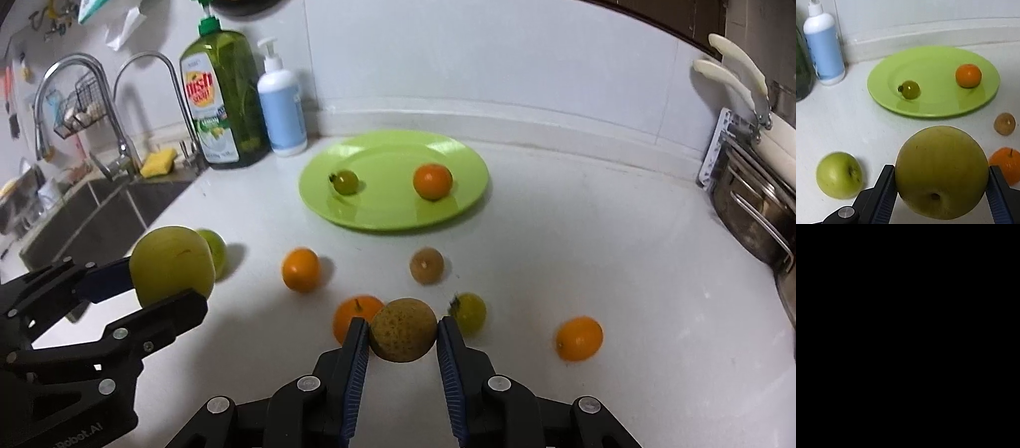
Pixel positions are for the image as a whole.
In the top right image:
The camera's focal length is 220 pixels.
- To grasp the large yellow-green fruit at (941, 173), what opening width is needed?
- 45mm
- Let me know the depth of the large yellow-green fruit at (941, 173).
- 95mm
